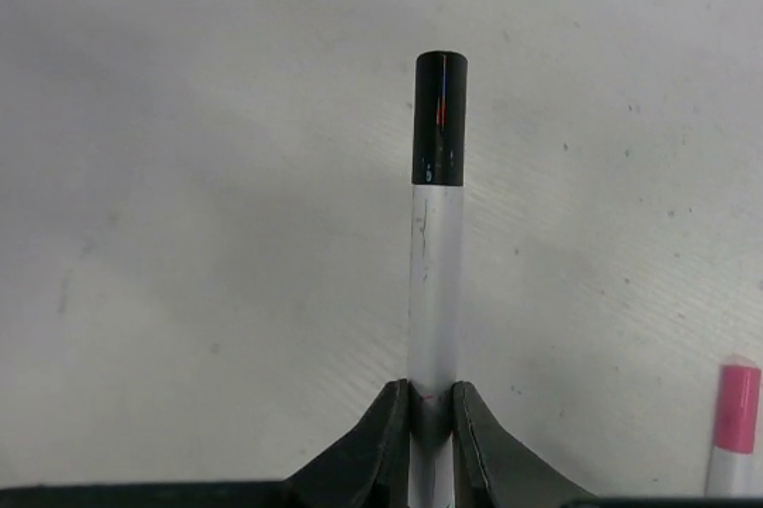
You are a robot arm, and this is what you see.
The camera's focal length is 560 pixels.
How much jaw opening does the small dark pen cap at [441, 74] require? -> 1.1 cm, roughly.
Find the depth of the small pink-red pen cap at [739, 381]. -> It's about 19.7 cm away.
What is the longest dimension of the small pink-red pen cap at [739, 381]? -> Roughly 3.0 cm.
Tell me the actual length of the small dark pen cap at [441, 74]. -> Approximately 2.9 cm.
